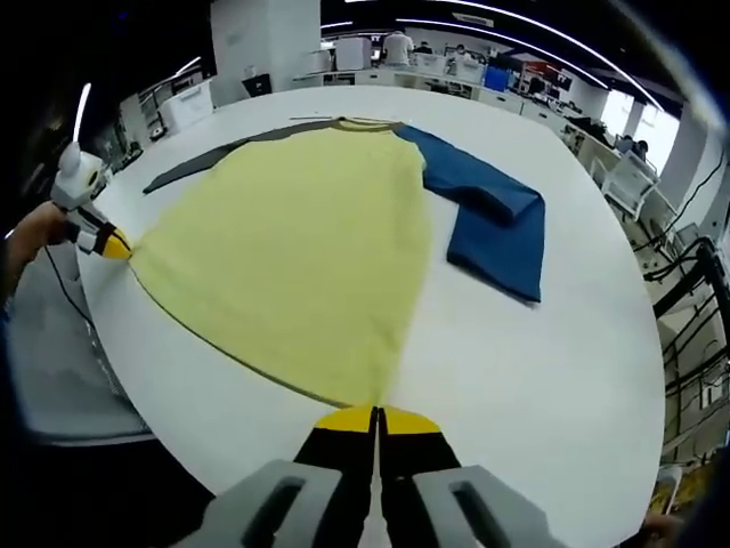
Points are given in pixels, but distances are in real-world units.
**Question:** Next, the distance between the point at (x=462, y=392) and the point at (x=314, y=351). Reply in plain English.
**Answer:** Straight line: 93 millimetres.

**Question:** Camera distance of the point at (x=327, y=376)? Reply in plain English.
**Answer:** Somewhere near 134 millimetres.

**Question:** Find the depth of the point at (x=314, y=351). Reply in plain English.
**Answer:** I'd say 142 millimetres.

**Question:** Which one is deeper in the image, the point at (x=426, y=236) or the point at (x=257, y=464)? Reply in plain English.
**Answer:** Probably the point at (x=426, y=236).

